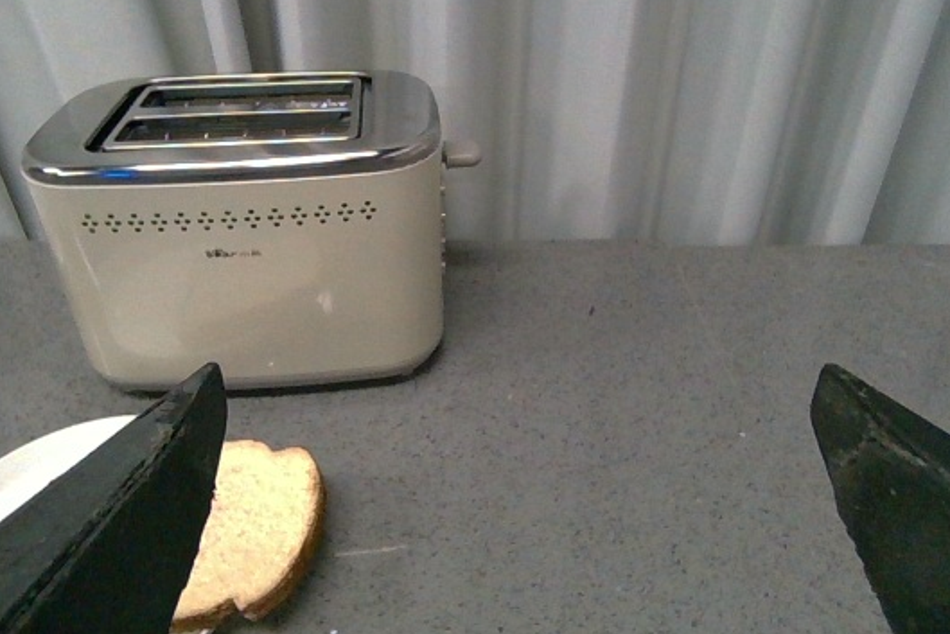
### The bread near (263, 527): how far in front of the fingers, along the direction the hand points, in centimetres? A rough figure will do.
16 cm.

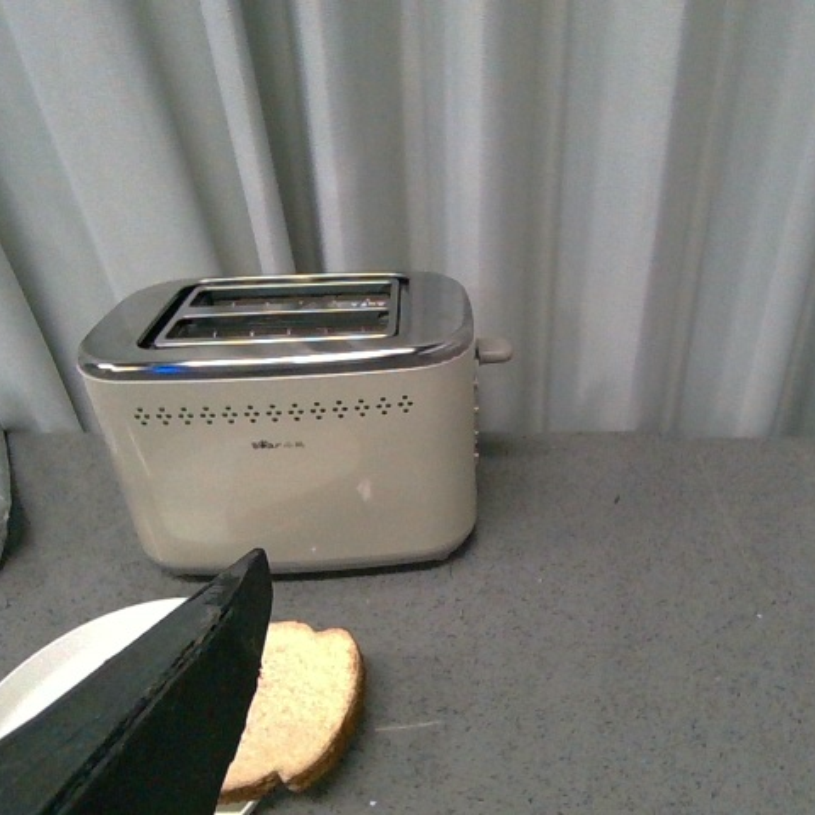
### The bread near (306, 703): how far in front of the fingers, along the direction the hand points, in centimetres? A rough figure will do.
16 cm.

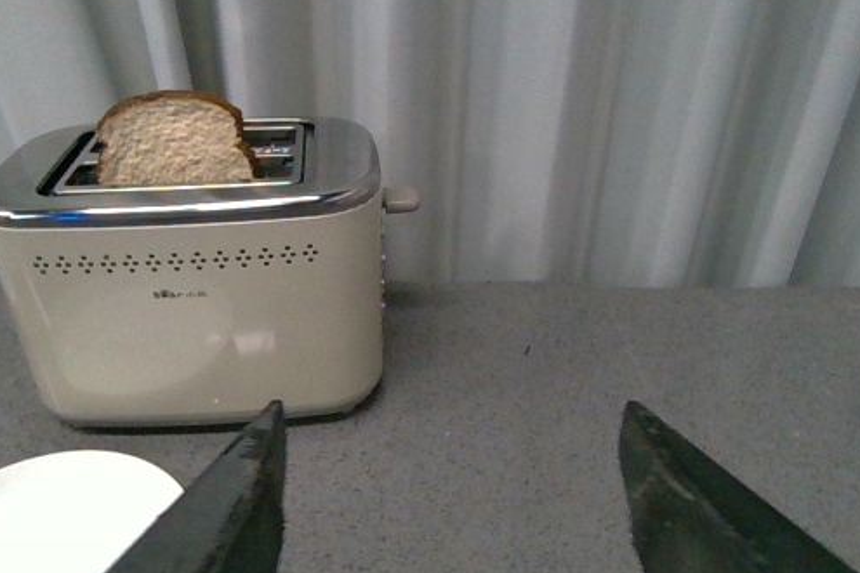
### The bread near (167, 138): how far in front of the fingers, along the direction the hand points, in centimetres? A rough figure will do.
34 cm.

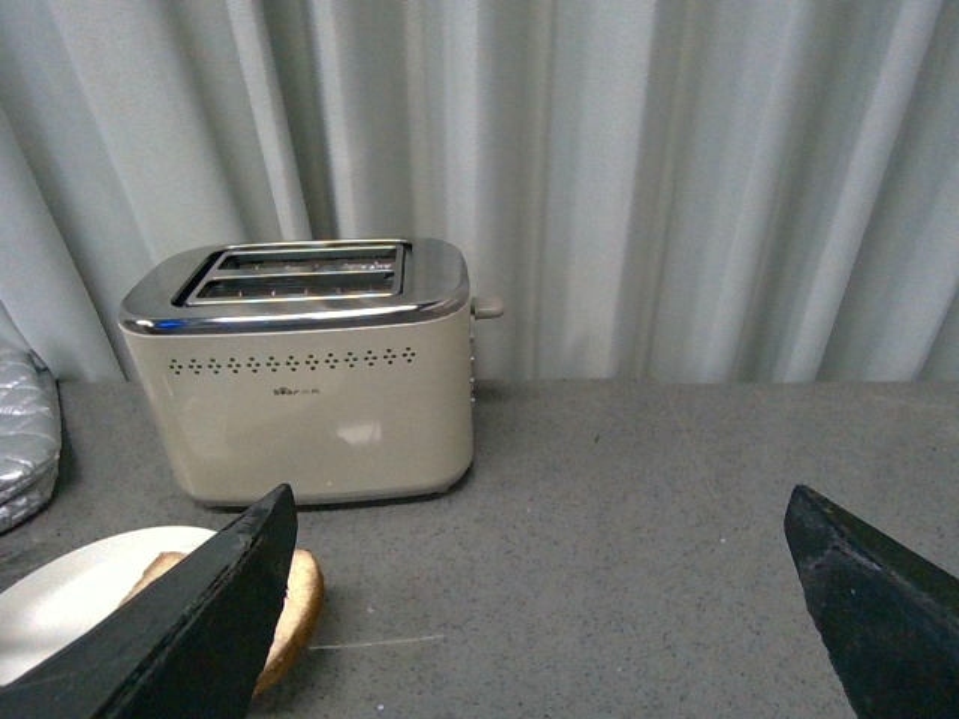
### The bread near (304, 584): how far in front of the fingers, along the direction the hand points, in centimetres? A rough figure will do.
17 cm.

